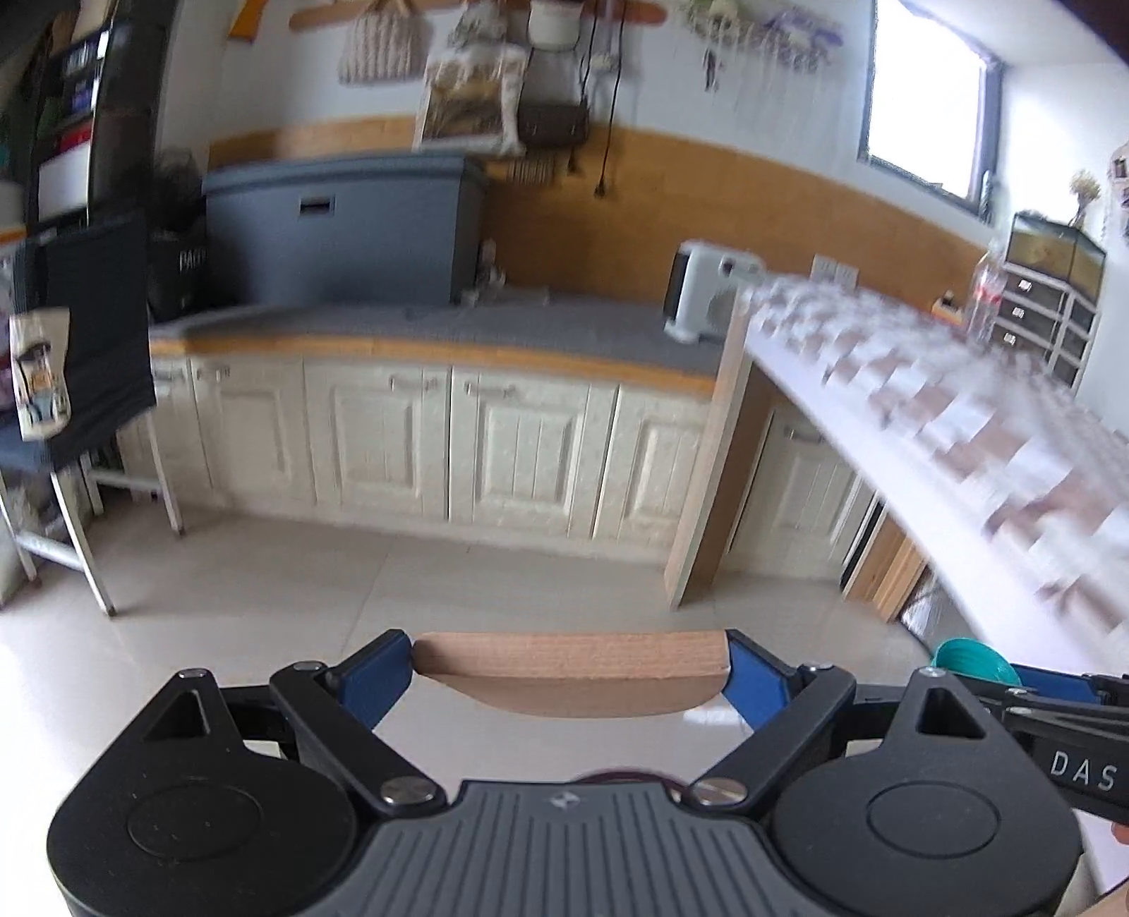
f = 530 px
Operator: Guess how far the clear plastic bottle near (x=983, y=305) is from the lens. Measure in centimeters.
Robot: ~65.1 cm
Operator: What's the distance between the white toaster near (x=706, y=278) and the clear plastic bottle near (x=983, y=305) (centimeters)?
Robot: ~60.4 cm
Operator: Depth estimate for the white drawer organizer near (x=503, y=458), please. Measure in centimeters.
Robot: ~113.6 cm
